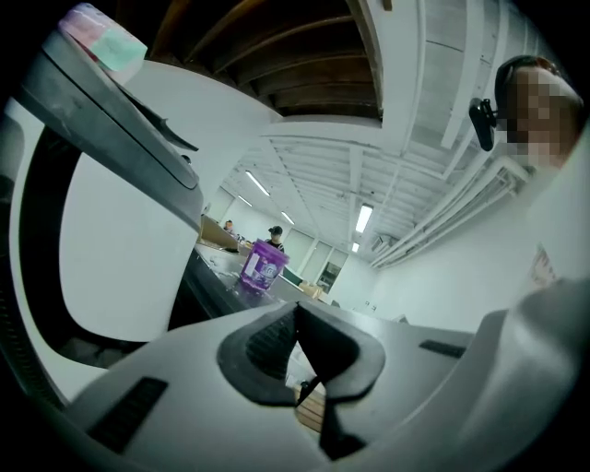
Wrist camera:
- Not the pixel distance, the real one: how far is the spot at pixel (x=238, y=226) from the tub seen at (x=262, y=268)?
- About 482 centimetres.
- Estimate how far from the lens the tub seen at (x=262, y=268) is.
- About 49 centimetres.
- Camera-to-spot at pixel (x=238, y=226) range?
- About 486 centimetres.
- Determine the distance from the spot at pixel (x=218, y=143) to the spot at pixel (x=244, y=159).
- About 254 centimetres.
